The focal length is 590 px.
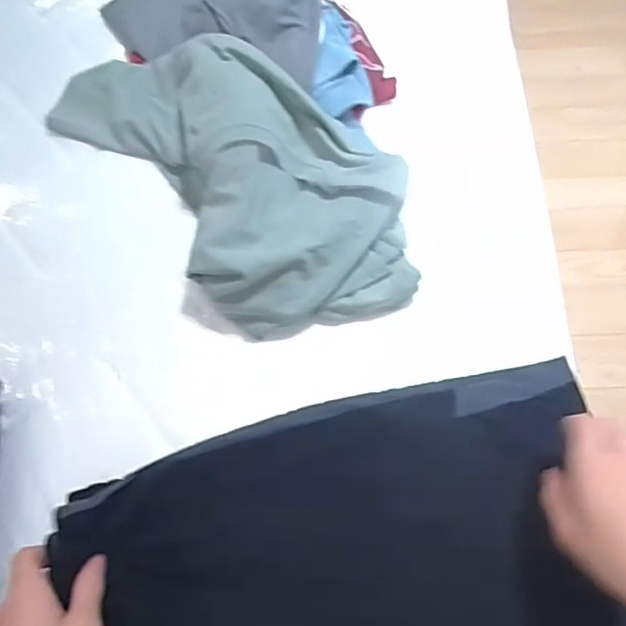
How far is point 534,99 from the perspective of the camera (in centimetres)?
126.7

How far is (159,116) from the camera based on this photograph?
65.4cm

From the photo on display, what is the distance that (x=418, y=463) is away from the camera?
48.0cm

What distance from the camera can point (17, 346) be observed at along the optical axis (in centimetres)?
56.7

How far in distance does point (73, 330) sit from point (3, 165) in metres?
0.245

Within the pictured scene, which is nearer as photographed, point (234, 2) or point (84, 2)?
point (234, 2)

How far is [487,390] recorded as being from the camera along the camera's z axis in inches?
20.49

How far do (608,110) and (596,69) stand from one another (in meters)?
0.097

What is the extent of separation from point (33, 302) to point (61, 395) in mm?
105

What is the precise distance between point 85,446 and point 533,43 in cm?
123.4

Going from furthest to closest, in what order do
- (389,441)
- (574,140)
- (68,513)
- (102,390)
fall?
(574,140) → (102,390) → (389,441) → (68,513)

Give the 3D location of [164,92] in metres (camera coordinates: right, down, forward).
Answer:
(-0.166, -0.246, 0.655)

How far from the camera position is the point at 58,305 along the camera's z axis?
0.585 meters

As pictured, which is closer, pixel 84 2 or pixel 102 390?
pixel 102 390

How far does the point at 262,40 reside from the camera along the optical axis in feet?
2.054

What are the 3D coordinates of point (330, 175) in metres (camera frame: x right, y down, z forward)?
(0.016, -0.130, 0.556)

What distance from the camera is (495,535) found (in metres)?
0.455

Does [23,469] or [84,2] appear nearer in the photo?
[23,469]

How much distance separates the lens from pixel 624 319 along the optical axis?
3.775ft

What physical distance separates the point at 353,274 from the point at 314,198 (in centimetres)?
8.6

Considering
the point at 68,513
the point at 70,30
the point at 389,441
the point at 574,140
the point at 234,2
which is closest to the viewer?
the point at 68,513

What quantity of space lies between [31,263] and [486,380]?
0.469m

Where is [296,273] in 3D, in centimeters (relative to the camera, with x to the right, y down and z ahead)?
(-1.5, -3.7, 54.4)
